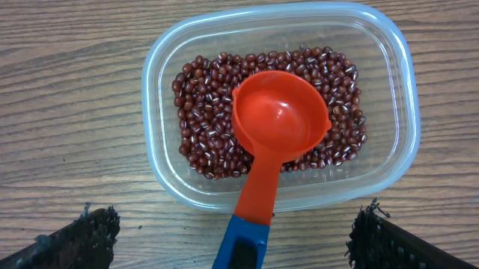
1. For this frame, decide whether the end effector is aligned with the orange scoop at (281, 123) to within 5 cm.
[A] No
[B] Yes
B
2. How close are the fingertips to the bowl at (346, 26), distance-wise?
[A] 13 cm
[B] 63 cm
[C] 29 cm
[D] 6 cm
A
3. if the hand moves 6 cm straight ahead, does it still fall short of the orange scoop at (281, 123)
[A] Yes
[B] No
A
